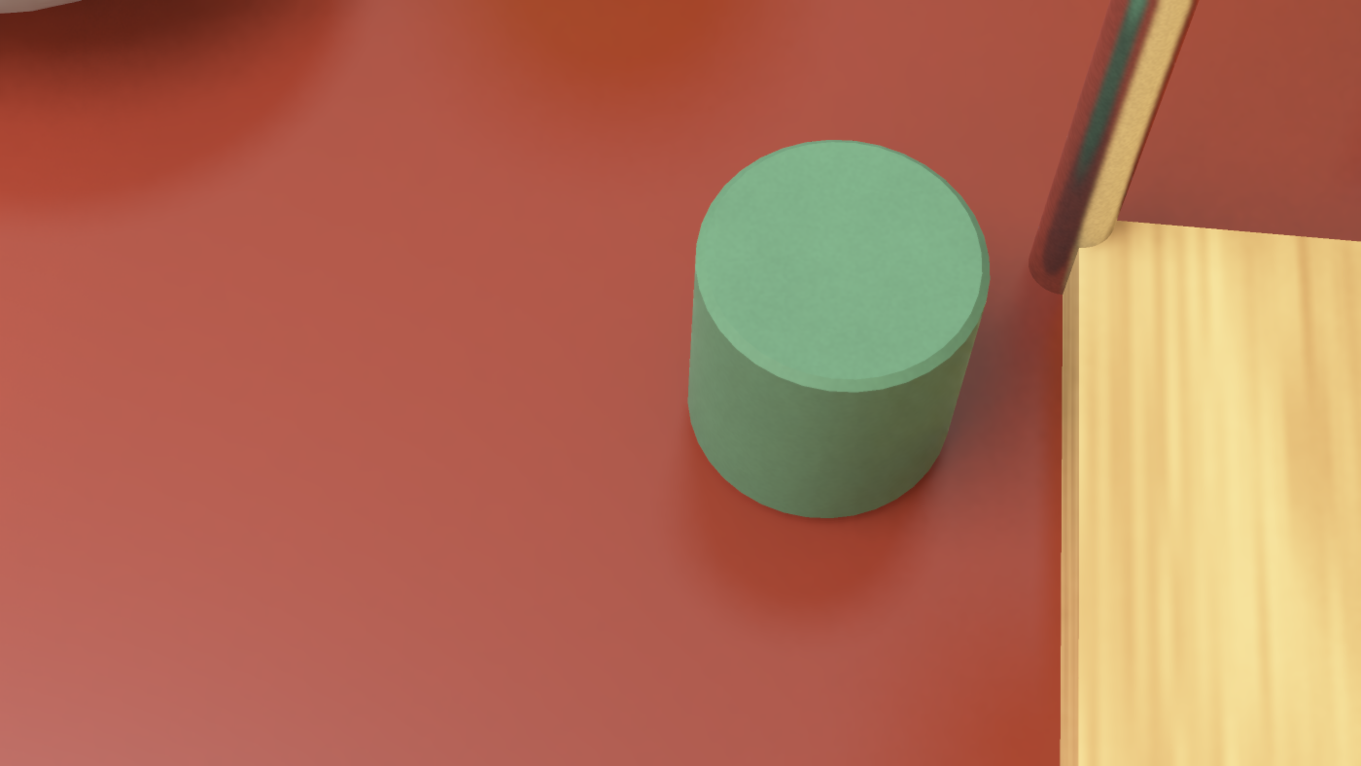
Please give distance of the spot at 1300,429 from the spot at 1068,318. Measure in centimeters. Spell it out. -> four centimetres
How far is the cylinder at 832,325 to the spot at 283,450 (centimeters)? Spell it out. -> nine centimetres
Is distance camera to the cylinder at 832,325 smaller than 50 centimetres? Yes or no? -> yes
